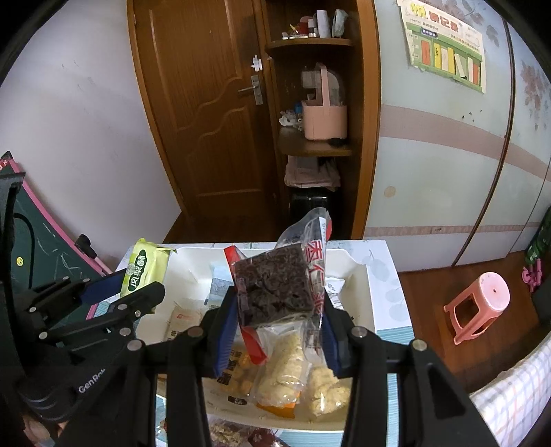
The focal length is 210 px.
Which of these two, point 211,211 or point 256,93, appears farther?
point 211,211

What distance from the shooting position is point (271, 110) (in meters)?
1.083

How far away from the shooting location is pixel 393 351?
6.4cm

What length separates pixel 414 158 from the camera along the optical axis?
24.22 inches

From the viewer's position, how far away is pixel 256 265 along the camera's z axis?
11.4 cm

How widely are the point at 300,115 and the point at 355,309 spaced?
3.428 feet

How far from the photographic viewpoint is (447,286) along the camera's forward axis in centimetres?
93.5

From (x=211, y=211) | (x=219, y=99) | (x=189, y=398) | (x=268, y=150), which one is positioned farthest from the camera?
(x=211, y=211)

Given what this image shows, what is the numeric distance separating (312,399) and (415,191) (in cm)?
83.2

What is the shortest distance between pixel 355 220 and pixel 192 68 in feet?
4.188

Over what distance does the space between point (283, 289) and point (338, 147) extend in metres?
0.747

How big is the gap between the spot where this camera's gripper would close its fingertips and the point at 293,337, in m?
0.131

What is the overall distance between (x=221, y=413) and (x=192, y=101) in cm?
146.7

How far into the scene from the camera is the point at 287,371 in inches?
7.93

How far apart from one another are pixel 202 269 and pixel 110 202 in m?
0.978

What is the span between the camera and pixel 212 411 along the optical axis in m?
0.188

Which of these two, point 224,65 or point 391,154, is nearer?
point 391,154

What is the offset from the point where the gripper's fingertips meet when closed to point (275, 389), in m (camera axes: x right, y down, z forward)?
(-0.002, 0.138, 0.064)

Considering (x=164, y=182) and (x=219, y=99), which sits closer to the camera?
(x=219, y=99)

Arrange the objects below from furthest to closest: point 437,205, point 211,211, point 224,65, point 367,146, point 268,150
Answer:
point 211,211 → point 268,150 → point 224,65 → point 437,205 → point 367,146

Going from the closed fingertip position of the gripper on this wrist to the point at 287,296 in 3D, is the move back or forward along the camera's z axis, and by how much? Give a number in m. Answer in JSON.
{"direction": "back", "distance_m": 0.024}

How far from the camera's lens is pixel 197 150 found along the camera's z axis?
4.279 ft

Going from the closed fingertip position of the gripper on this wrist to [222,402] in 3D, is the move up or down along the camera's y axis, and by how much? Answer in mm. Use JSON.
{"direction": "down", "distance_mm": 171}

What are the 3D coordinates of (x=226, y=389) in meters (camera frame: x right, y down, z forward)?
(-0.062, 0.189, 0.205)

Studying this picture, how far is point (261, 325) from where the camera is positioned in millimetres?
99

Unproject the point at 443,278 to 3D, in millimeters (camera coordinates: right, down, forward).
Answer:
(1033, 261, 981)

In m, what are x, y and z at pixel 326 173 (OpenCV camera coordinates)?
(0.261, -0.322, 1.024)
